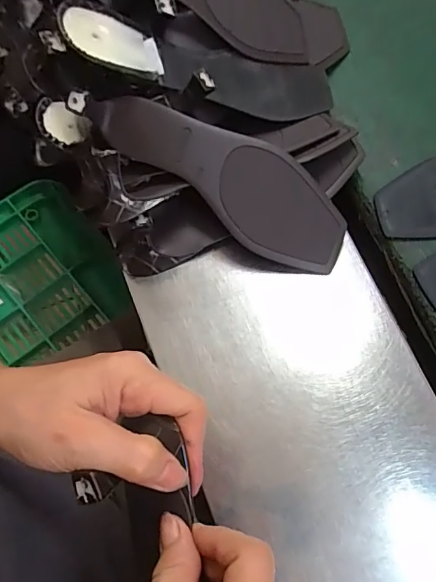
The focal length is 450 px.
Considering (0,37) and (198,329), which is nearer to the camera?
(198,329)

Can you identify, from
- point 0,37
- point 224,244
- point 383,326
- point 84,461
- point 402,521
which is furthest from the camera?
point 0,37

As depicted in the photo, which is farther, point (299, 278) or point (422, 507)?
point (299, 278)

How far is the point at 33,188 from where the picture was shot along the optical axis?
29.65 inches

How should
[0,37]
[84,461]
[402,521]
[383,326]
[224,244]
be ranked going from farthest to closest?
[0,37], [224,244], [383,326], [402,521], [84,461]

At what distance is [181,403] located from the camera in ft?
0.784

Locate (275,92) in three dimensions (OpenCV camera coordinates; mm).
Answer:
(58, -181, 454)

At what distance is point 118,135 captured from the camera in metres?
0.403

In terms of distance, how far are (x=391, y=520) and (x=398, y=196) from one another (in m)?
0.299

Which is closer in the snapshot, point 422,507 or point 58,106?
point 422,507

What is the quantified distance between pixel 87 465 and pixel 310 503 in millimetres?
177

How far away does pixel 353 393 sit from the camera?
1.129ft

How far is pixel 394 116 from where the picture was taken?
0.486 meters

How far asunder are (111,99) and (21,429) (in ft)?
0.907

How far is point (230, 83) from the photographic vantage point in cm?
44.2

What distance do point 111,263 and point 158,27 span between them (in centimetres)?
32.9

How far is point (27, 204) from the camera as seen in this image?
0.747 metres

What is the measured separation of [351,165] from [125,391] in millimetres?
316

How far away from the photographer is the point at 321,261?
1.288 feet

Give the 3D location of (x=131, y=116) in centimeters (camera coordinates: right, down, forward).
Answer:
(-6.5, -13.5, 40.1)

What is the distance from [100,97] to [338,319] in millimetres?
257

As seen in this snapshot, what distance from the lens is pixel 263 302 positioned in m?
0.386

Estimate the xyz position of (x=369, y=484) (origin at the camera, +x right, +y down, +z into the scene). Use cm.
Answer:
(11.3, 14.5, 31.1)
